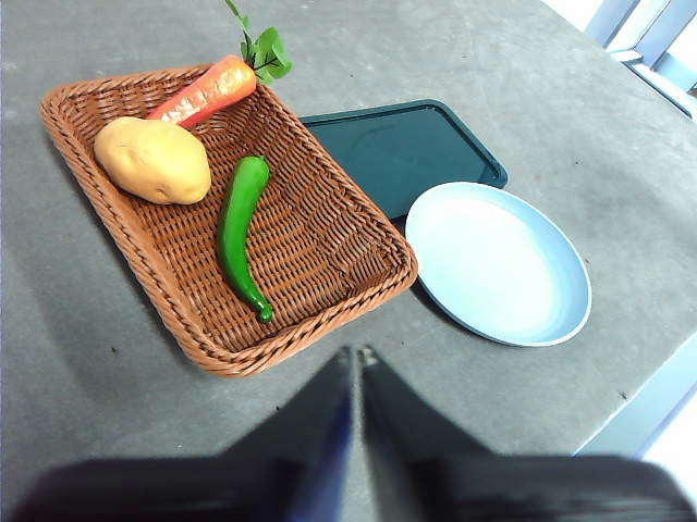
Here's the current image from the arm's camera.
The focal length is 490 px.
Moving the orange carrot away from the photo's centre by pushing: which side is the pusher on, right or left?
right

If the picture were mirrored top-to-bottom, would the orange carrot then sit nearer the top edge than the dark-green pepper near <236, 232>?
no

